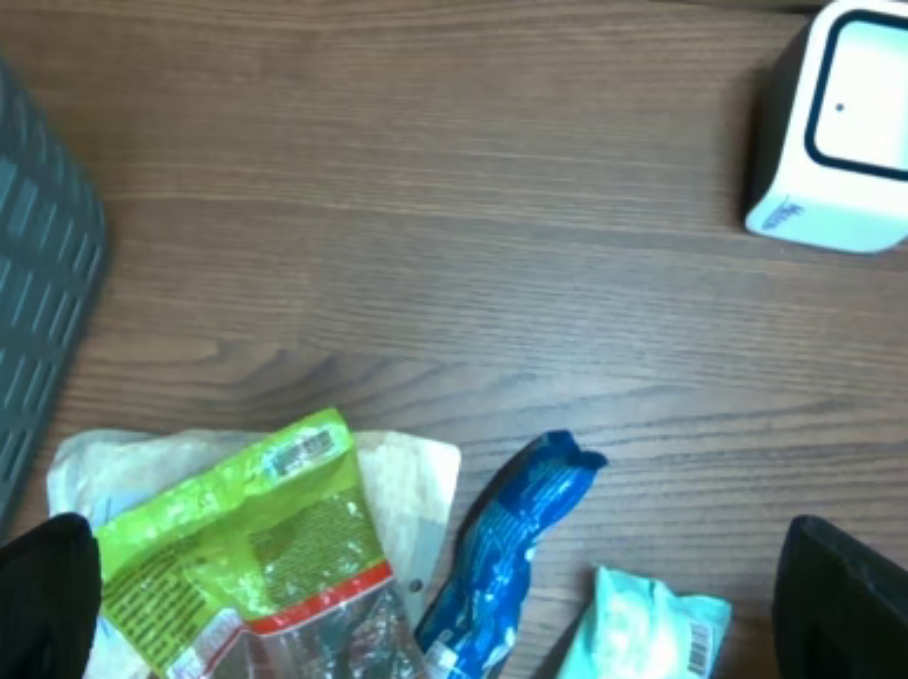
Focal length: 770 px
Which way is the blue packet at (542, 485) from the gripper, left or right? Right
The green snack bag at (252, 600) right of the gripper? Nope
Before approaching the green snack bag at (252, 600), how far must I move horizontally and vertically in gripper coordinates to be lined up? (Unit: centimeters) 7.9 cm to the left, 21.1 cm down
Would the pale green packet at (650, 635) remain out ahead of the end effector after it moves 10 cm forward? Yep
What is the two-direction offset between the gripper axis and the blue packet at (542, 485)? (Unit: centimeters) 6.0 cm to the right, 19.2 cm down
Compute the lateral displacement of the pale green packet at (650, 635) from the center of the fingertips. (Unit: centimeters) 11.6 cm to the right
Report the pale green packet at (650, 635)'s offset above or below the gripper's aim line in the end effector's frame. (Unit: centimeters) 26.1 cm down
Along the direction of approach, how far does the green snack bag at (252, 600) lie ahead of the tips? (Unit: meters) 0.181 m
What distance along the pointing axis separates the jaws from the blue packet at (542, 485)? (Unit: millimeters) 239 mm
